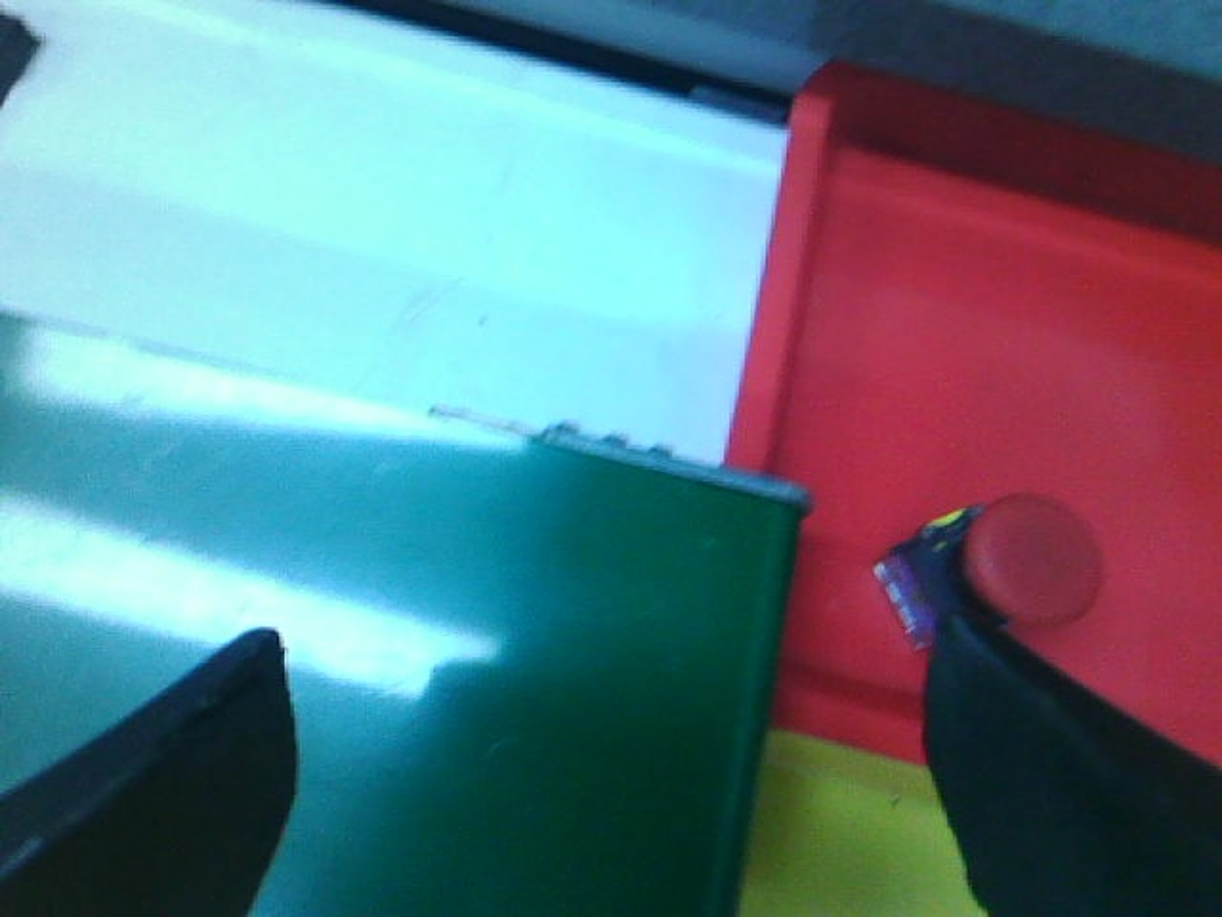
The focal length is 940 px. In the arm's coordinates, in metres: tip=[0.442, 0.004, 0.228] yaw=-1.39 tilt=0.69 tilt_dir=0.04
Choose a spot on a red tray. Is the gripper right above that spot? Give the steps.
Red tray: at (990, 316)
Where the gripper would land: (569, 726)
Error right in the image ≈ 0.168 m
Error up in the image ≈ 0.150 m
Image right, in the arm's axes = (cos(yaw), sin(yaw)) = (cos(-1.39), sin(-1.39)) = (0.180, -0.984)
Image up, in the arm's axes = (-sin(yaw), cos(yaw)) = (0.984, 0.180)
Move = error right * image right + error up * image up = 0.168 * (0.180, -0.984) + 0.150 * (0.984, 0.180) = (0.178, -0.138) m
New position = tip + move = (0.442, 0.004) + (0.178, -0.138) = (0.620, -0.134) m
Distance to move = sqrt(0.178^2 + (-0.138)^2) = 0.225 m
Lined up (within 0.02 m)? 0.225 >= 0.02, so no
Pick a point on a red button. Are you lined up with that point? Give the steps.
Red button: at (1033, 562)
Where the gripper would land: (569, 726)
Error right in the image ≈ 0.129 m
Error up in the image ≈ 0.040 m
Image right, in the arm's axes = (cos(yaw), sin(yaw)) = (cos(-1.39), sin(-1.39)) = (0.180, -0.984)
Image up, in the arm's axes = (-sin(yaw), cos(yaw)) = (0.984, 0.180)
Move = error right * image right + error up * image up = 0.129 * (0.180, -0.984) + 0.040 * (0.984, 0.180) = (0.063, -0.120) m
New position = tip + move = (0.442, 0.004) + (0.063, -0.120) = (0.505, -0.116) m
Distance to move = sqrt(0.063^2 + (-0.120)^2) = 0.136 m
Lined up (within 0.02 m)? 0.136 >= 0.02, so no
